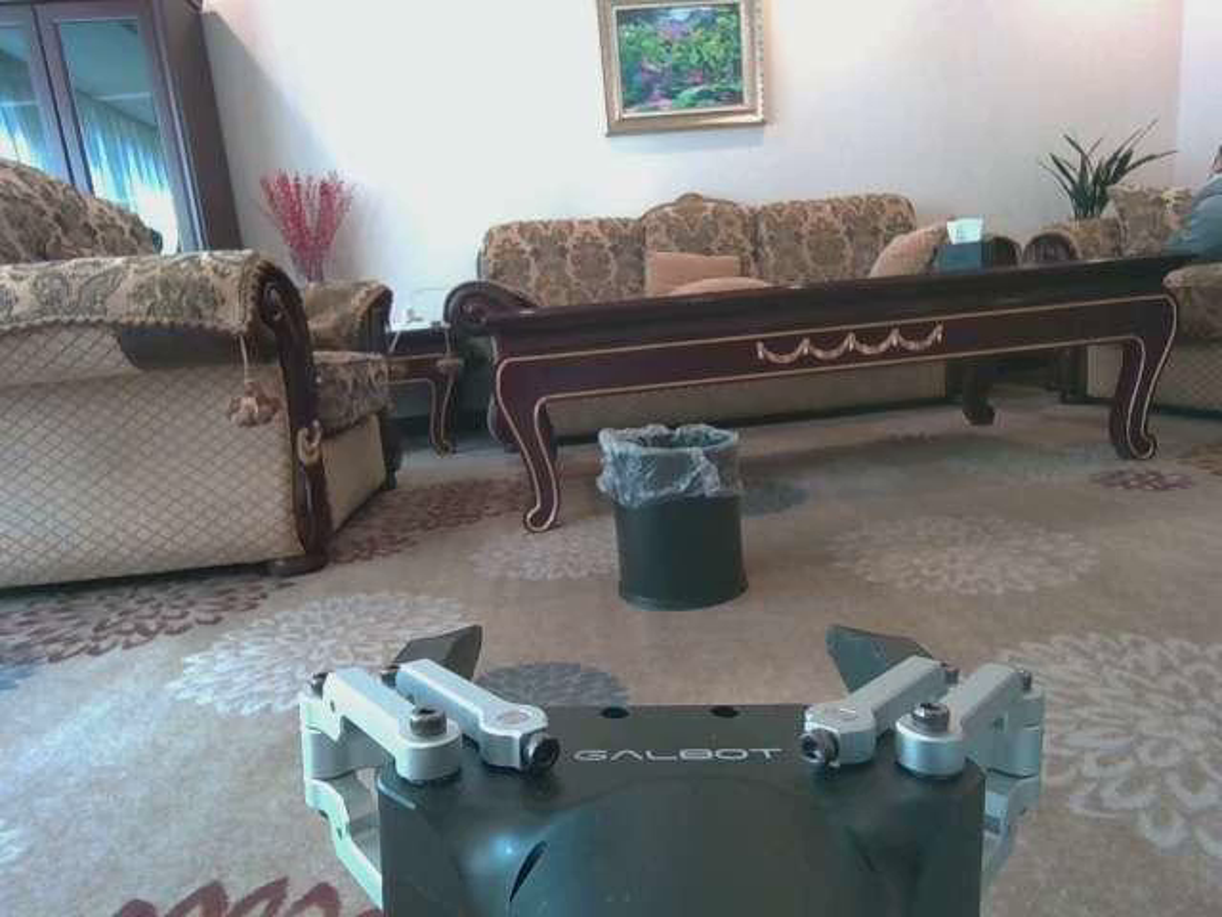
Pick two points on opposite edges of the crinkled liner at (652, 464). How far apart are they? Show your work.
True size: about 21.8 cm
Edges: (602, 470), (735, 455)
Apparent size = sqrt((735 - 602)^2 + (470 - 455)^2) = 134 px
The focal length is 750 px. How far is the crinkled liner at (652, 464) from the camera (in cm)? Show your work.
Distance from the camera = focal length * true size / apparent size = 750 * 21.8 / 134 = 122.0 cm
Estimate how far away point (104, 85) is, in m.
3.095
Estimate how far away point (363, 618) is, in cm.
132.5
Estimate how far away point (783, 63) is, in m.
3.667
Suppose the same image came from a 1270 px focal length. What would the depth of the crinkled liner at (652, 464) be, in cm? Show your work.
Distance from the camera = focal length * true size / apparent size = 1270 * 21.8 / 134 = 206.6 cm
